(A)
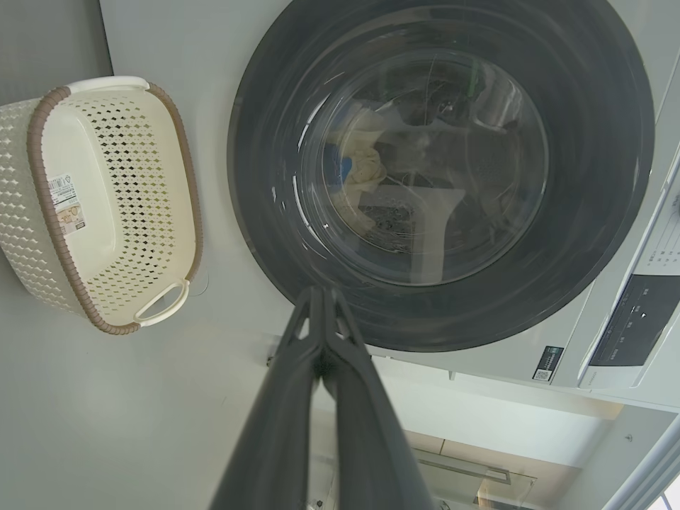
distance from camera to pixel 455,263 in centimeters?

48.7

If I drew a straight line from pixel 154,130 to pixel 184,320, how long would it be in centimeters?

34.4

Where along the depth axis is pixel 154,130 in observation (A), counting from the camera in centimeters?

46.3

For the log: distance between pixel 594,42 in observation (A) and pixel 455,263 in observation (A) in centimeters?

28.2

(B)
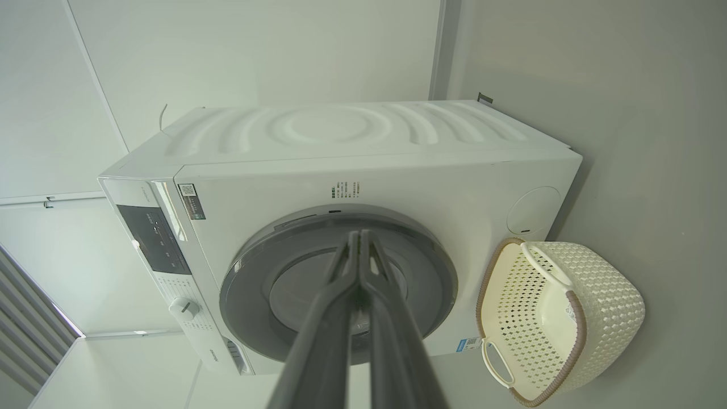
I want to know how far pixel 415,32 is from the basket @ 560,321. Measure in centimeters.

92.7

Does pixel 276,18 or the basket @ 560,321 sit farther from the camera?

pixel 276,18

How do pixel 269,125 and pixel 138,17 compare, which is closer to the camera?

pixel 269,125

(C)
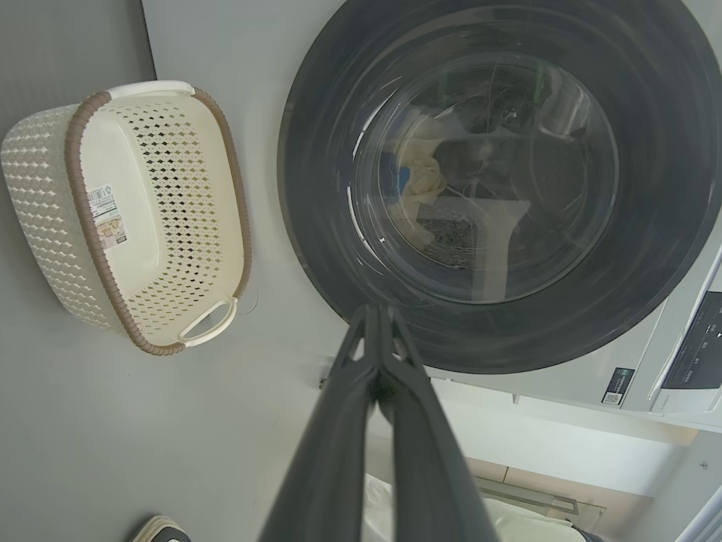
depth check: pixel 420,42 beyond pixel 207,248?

no

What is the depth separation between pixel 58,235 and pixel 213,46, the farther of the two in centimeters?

12.4

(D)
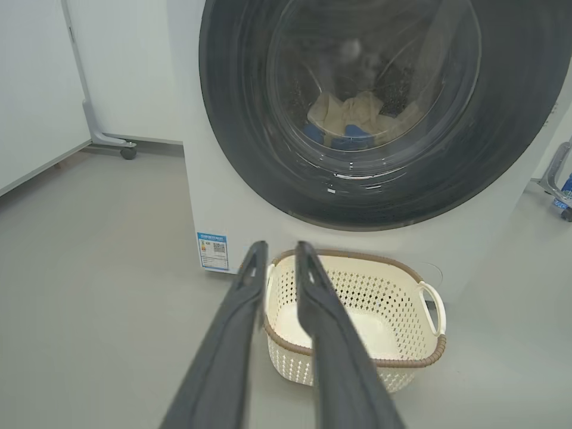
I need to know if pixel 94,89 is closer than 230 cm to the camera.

yes

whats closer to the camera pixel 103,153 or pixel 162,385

pixel 162,385

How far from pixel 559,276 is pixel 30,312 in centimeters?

134.0

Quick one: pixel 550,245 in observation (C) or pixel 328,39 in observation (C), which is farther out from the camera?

pixel 550,245 in observation (C)

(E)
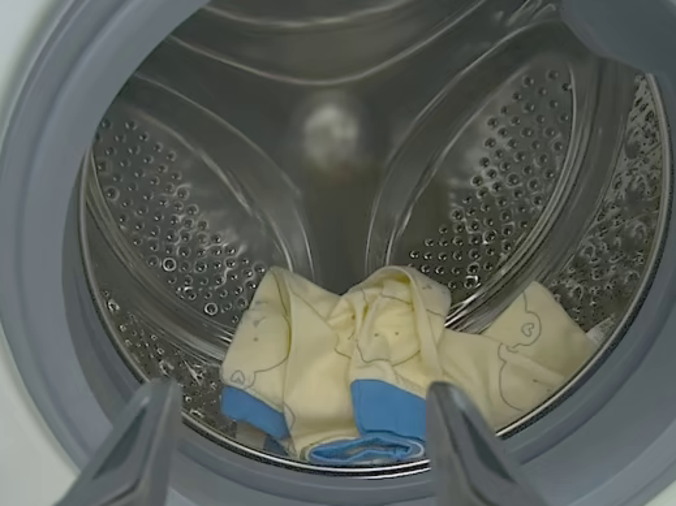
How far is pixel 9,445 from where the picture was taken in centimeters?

27.7

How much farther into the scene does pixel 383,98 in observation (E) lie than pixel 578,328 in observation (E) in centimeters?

17.2

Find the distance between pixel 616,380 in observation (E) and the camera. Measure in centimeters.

33.9

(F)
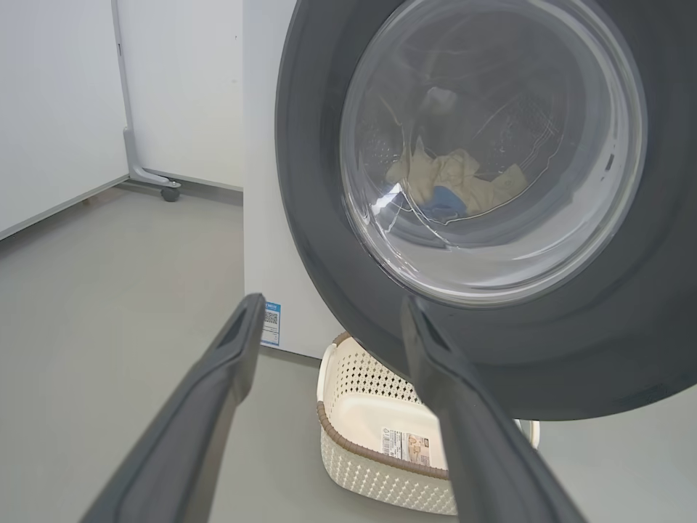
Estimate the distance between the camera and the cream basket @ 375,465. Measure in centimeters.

44.2

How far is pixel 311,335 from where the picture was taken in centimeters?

67.4

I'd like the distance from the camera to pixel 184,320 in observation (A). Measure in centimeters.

63.2

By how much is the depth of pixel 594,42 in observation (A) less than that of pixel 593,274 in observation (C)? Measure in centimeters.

7.3

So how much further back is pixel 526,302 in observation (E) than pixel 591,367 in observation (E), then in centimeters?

9.4

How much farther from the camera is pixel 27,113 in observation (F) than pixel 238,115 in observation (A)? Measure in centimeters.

39.0

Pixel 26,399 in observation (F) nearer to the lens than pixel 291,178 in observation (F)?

no

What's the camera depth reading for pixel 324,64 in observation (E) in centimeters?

58.8

